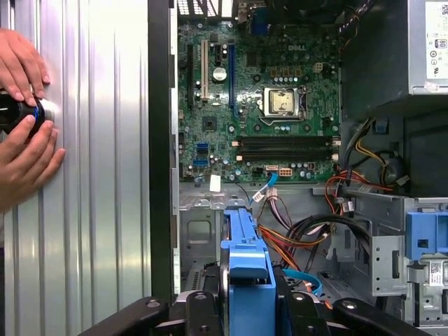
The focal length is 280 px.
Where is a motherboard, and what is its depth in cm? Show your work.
Location: (259, 87)
Edges: (259, 26), (259, 180)
Span in pixels = 180 - 26 = 154 px
Real span ≈ 23.1 cm
Distance = focal length × real span / span in pixels = 280 × 23.1 / 154 = 42.0 cm
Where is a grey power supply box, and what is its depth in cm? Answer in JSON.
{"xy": [395, 59], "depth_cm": 29.7}
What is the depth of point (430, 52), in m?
0.278
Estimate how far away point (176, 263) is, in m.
0.267
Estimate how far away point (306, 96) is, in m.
0.418
